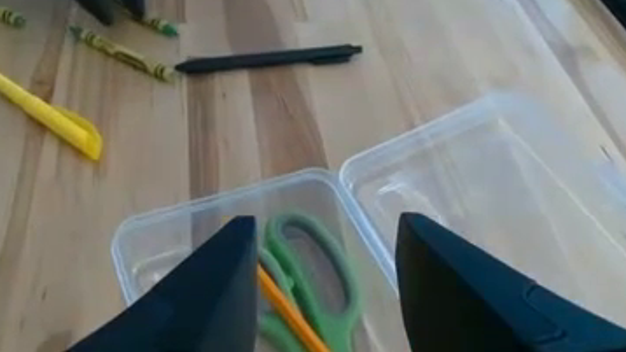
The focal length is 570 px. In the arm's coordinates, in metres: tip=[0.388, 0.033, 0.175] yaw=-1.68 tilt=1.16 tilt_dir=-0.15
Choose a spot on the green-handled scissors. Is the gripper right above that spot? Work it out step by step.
Green-handled scissors: at (333, 323)
Going straight down, the gripper lands: below the image
Gap right in the image ≈ 0.037 m
Gap up in the image ≈ 0.075 m
Image right, in the arm's axes = (cos(yaw), sin(yaw)) = (cos(-1.68), sin(-1.68)) = (-0.109, -0.994)
Image up, in the arm's axes = (-sin(yaw), cos(yaw)) = (0.994, -0.109)
Move = gap right · image right + gap up · image up = 0.037 · (-0.109, -0.994) + 0.075 · (0.994, -0.109) = (0.071, -0.045) m
New position = tip + move = (0.388, 0.033) + (0.071, -0.045) = (0.459, -0.012) m
Distance to move = √(0.071² + (-0.045)²) = 0.084 m
Lined up (within 0.02 m)? 0.084 ≥ 0.02, so no
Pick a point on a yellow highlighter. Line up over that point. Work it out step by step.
Yellow highlighter: at (76, 130)
Going straight down, the gripper lands: below the image
Gap right in the image ≈ -0.115 m
Gap up in the image ≈ 0.187 m
Image right, in the arm's axes = (cos(yaw), sin(yaw)) = (cos(-1.68), sin(-1.68)) = (-0.109, -0.994)
Image up, in the arm's axes = (-sin(yaw), cos(yaw)) = (0.994, -0.109)
Move = gap right · image right + gap up · image up = -0.115 · (-0.109, -0.994) + 0.187 · (0.994, -0.109) = (0.198, 0.094) m
New position = tip + move = (0.388, 0.033) + (0.198, 0.094) = (0.586, 0.127) m
Distance to move = √(0.198² + 0.094²) = 0.219 m
Lined up before moving (within 0.02 m)? 0.219 ≥ 0.02, so no
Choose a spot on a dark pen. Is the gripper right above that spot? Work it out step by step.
Dark pen: at (336, 53)
Going straight down, the gripper lands: below the image
Gap right in the image ≈ 0.056 m
Gap up in the image ≈ 0.298 m
Image right, in the arm's axes = (cos(yaw), sin(yaw)) = (cos(-1.68), sin(-1.68)) = (-0.109, -0.994)
Image up, in the arm's axes = (-sin(yaw), cos(yaw)) = (0.994, -0.109)
Move = gap right · image right + gap up · image up = 0.056 · (-0.109, -0.994) + 0.298 · (0.994, -0.109) = (0.290, -0.088) m
New position = tip + move = (0.388, 0.033) + (0.290, -0.088) = (0.678, -0.055) m
Distance to move = √(0.290² + (-0.088)²) = 0.303 m
Lined up (within 0.02 m)? 0.303 ≥ 0.02, so no
